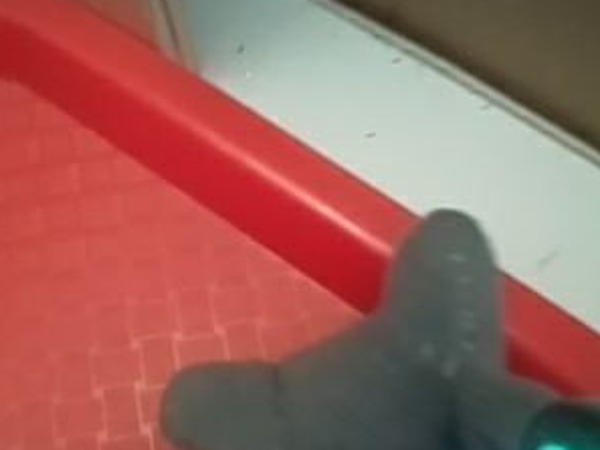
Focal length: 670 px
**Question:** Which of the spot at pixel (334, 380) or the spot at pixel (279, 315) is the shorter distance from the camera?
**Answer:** the spot at pixel (334, 380)

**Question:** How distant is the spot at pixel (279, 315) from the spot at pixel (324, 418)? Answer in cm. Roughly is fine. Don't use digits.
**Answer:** three centimetres

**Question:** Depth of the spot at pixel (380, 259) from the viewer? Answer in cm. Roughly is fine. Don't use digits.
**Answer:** eleven centimetres

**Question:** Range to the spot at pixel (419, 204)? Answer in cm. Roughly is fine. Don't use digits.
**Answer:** thirteen centimetres

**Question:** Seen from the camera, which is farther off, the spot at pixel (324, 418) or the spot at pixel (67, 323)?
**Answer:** the spot at pixel (67, 323)

